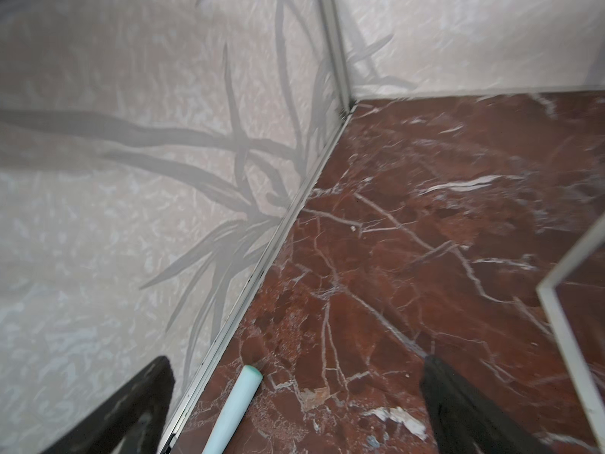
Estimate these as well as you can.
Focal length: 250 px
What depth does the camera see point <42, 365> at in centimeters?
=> Roughly 23.4 centimeters.
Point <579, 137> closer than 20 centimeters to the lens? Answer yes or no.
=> No.
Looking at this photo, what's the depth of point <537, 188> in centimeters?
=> Roughly 32.0 centimeters.
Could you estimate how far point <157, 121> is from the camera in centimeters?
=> Roughly 27.6 centimeters.
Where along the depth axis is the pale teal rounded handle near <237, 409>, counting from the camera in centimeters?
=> Roughly 27.8 centimeters.
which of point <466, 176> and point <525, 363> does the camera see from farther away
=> Point <466, 176>.
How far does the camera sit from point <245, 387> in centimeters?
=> Roughly 28.7 centimeters.
